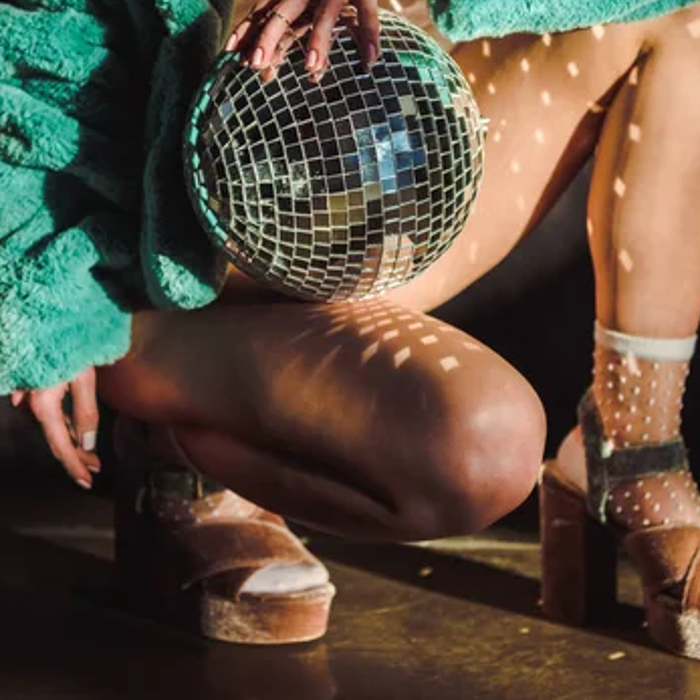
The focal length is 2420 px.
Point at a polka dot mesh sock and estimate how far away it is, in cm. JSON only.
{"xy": [644, 422], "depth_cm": 172.5}
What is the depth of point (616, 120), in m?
1.697
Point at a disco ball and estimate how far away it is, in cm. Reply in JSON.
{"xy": [337, 164], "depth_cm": 142.0}
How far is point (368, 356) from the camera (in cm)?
156.1
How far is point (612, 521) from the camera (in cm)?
174.5
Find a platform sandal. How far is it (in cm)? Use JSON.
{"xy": [656, 553], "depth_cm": 171.2}
